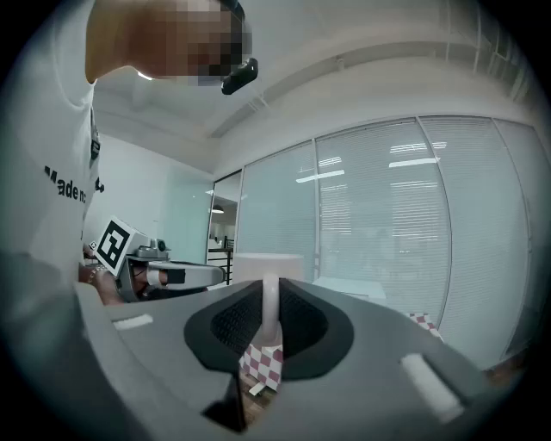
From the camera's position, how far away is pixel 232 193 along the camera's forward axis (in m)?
2.521

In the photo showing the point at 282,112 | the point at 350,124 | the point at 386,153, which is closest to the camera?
the point at 386,153

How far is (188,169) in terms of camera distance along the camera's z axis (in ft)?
7.805

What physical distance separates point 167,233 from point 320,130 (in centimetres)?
302.9

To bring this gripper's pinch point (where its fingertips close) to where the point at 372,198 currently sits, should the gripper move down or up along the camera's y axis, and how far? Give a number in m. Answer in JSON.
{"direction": "up", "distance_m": 0.228}

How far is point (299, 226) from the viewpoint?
4.509ft

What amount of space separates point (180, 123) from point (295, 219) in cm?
331.7

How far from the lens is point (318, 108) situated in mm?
1425

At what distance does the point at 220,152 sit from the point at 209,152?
10.98 inches

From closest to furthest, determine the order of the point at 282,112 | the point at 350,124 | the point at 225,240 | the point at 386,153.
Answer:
the point at 386,153 < the point at 350,124 < the point at 282,112 < the point at 225,240

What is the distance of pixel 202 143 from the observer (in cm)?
265.0

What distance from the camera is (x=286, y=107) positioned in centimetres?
179.0

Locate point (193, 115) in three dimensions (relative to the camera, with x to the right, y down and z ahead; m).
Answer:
(-1.822, -2.270, 2.149)

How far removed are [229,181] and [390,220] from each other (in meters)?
2.665

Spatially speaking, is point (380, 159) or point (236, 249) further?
point (236, 249)

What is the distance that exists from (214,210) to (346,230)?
262.3 cm

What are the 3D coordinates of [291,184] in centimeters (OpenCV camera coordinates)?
(19.1, -40.0, 152.1)

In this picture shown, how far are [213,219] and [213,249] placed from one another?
0.673 meters

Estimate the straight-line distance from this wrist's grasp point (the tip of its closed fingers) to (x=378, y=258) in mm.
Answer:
1204

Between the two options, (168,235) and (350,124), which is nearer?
(350,124)

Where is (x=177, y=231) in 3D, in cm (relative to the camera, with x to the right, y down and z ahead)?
(-192.7, 25.9, 220.8)

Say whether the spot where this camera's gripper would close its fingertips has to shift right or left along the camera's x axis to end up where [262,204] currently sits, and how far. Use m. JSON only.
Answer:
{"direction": "left", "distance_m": 0.176}

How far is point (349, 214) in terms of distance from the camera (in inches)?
43.19

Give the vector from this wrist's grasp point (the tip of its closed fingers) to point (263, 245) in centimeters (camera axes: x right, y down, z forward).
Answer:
(-14.1, 29.1, 152.9)

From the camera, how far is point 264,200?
174.5cm

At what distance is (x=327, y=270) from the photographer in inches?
44.16
